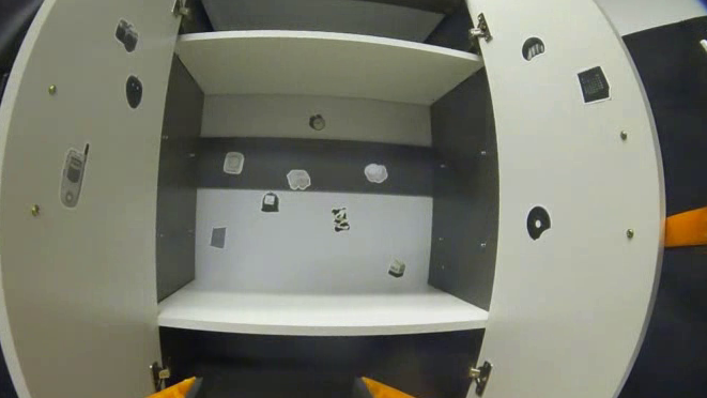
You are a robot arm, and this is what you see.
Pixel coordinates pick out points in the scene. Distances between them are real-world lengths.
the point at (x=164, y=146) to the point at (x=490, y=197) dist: 19.2 in
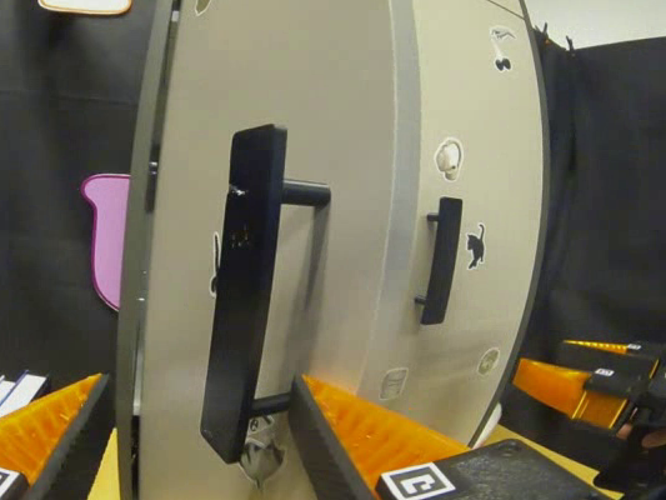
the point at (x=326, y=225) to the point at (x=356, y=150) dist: 1.4 in
